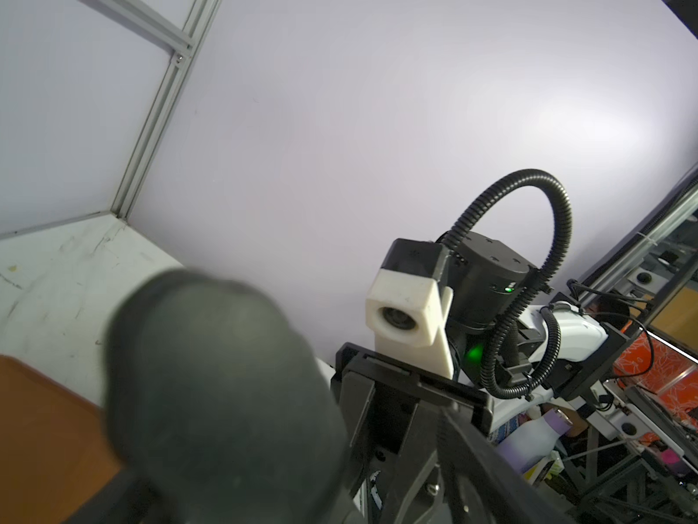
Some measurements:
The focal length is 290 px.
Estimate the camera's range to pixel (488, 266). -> Around 23.0 cm
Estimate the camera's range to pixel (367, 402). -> Around 18.0 cm
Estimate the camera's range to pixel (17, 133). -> Around 37.9 cm
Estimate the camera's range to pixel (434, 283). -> Around 14.8 cm
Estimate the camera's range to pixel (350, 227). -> Around 71.4 cm
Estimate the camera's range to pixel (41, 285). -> Around 40.4 cm
